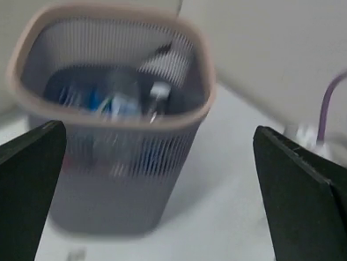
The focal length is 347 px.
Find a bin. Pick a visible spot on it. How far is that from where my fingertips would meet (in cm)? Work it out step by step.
Where the fingertips would meet: at (157, 132), depth ≈ 14.9 cm
Bin: at (110, 170), depth ≈ 39.4 cm
Forward = object depth − fingertip depth = 39.4 − 14.9 = 24.5 cm
Right of the fingertips ≈ -6.4 cm
Down from the fingertips ≈ 7.0 cm
Total distance = √(forward² + right² + down²) = √(24.5² + (-6.4)² + 7.0²) = 26.3 cm
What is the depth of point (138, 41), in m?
0.557
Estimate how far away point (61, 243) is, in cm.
54.5
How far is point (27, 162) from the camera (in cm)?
11.3
